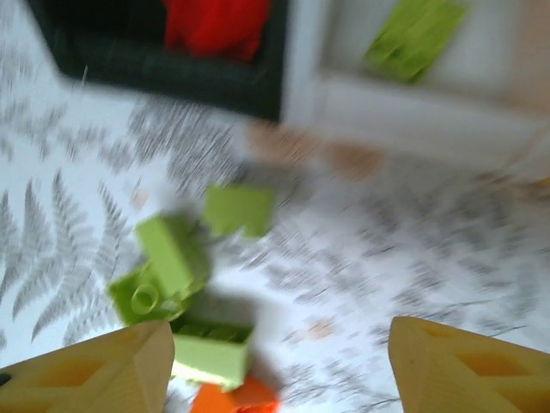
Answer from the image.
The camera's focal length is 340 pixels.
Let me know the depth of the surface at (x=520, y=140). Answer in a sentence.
The camera is 13.8 cm from the surface at (x=520, y=140).
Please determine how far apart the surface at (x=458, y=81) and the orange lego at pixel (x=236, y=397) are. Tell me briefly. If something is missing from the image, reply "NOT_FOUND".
20.2 cm
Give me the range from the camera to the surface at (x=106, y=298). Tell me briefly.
Close to 19.7 cm.
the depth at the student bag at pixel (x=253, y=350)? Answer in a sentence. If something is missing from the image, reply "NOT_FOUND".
NOT_FOUND
